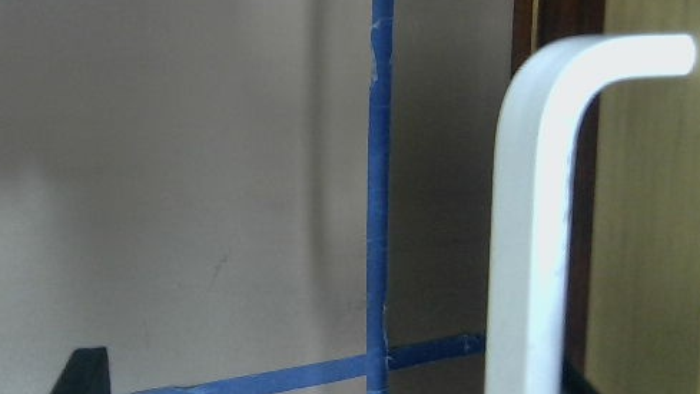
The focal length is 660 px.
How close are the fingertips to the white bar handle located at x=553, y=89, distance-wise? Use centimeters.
Around 8.5 cm.
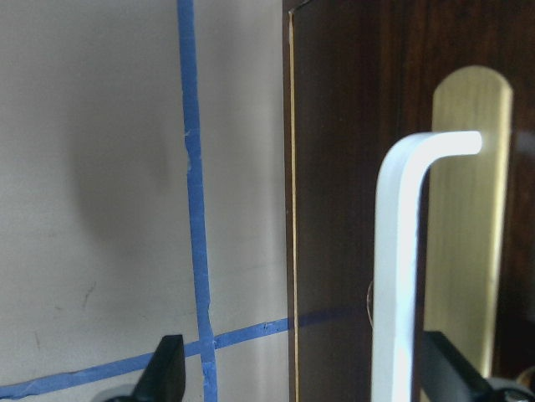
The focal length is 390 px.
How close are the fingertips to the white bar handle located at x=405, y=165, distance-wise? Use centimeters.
Around 8.6 cm.
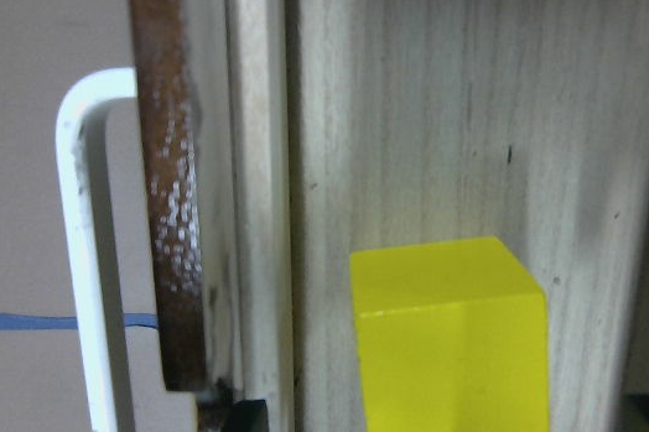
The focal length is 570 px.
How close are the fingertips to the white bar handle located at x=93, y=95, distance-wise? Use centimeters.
Around 12.1 cm.
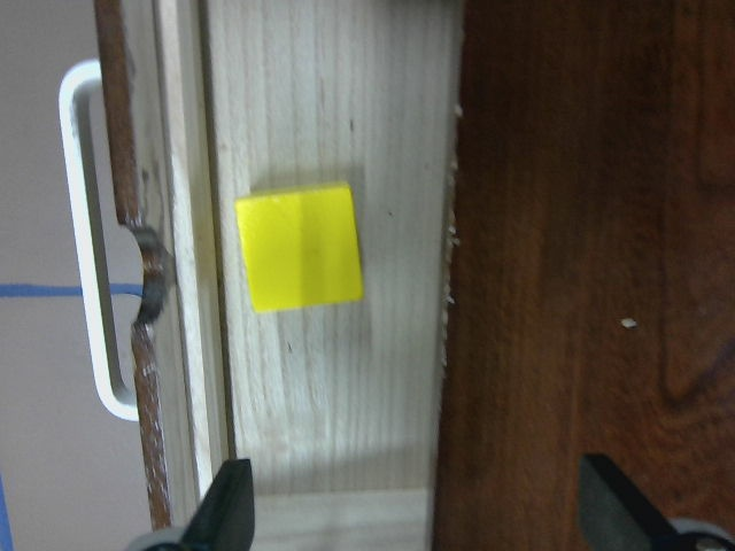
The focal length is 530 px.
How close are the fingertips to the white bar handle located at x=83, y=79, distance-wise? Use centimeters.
Around 20.1 cm.
